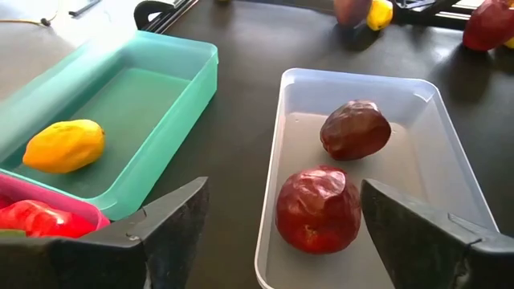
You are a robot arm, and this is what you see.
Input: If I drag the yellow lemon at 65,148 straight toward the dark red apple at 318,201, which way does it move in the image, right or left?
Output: right
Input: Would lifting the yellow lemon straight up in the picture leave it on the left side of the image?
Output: yes
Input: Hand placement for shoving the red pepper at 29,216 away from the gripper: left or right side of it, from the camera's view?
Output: right
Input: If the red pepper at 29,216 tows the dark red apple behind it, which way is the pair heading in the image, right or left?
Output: left
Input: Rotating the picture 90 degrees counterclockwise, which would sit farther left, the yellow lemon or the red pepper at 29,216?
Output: the yellow lemon
